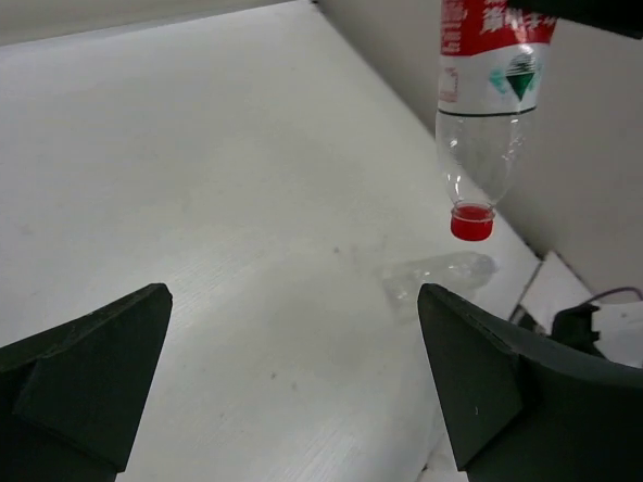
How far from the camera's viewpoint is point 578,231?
2.641ft

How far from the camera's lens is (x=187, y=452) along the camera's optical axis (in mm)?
398

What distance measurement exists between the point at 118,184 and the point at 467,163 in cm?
38.4

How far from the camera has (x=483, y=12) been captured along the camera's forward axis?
256 millimetres

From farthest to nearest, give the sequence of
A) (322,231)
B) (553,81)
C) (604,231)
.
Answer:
(604,231) > (553,81) > (322,231)

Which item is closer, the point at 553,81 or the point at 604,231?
the point at 553,81

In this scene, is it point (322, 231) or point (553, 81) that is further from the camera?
point (553, 81)

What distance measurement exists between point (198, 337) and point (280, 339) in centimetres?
9.6

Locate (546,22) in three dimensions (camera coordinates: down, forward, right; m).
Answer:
(-0.132, 0.257, 0.136)

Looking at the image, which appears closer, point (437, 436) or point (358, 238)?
point (437, 436)

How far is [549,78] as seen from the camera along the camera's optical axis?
2.354ft

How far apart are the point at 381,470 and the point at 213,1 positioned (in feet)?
2.425

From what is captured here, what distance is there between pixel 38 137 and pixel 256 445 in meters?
0.412

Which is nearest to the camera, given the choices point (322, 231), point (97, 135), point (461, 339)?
point (461, 339)

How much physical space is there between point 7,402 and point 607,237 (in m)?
0.917

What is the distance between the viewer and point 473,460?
0.103 meters

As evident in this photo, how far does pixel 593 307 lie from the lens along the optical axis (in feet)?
1.819

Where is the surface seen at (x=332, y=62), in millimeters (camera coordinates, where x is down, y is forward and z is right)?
(-332, 792, 21)

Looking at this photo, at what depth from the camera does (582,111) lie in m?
0.709

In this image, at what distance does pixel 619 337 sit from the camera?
0.508 meters

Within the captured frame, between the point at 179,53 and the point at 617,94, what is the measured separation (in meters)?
0.678

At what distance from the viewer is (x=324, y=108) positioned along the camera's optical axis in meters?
0.722

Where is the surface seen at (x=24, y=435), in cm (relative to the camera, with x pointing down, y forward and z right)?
(3.4, 7.1, -5.1)
